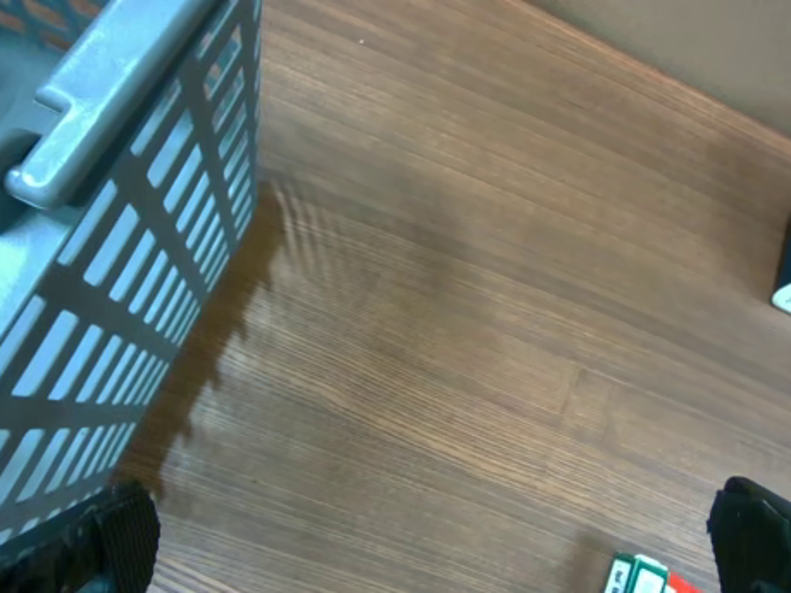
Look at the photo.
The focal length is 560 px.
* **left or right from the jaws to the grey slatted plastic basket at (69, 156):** left
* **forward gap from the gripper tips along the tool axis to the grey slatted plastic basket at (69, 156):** 4.7 centimetres
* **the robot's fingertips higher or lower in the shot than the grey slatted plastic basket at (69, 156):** lower
